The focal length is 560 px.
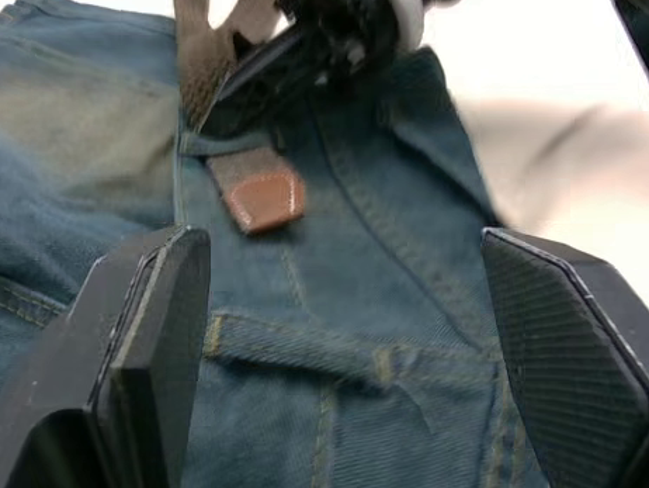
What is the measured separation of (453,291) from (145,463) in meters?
0.160

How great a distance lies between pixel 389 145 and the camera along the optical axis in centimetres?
27.3

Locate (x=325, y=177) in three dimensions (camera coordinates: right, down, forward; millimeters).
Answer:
(0, -30, 253)

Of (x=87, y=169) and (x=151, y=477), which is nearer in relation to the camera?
(x=151, y=477)

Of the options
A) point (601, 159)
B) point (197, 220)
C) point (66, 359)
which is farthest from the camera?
point (601, 159)

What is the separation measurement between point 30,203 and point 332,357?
143 millimetres

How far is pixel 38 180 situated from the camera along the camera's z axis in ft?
0.775

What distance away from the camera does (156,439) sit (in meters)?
0.060

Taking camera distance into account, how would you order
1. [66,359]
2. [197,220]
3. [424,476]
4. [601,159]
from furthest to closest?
[601,159], [197,220], [424,476], [66,359]

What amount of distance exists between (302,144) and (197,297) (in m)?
0.196

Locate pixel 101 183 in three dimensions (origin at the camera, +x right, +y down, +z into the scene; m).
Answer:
(-0.098, -0.027, 0.240)

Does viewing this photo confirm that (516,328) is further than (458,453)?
No

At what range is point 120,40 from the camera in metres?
0.336

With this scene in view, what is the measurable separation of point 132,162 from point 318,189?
87mm

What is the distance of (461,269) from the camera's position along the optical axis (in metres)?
0.216

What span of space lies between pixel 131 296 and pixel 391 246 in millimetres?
167

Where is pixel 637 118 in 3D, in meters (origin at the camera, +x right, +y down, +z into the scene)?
(0.185, -0.074, 0.335)

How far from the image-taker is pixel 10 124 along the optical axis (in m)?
0.265

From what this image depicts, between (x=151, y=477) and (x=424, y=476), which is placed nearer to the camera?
(x=151, y=477)

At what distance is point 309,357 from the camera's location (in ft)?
0.572

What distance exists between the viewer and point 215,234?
0.729ft

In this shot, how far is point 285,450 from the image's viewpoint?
157 mm

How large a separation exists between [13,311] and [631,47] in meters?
0.425
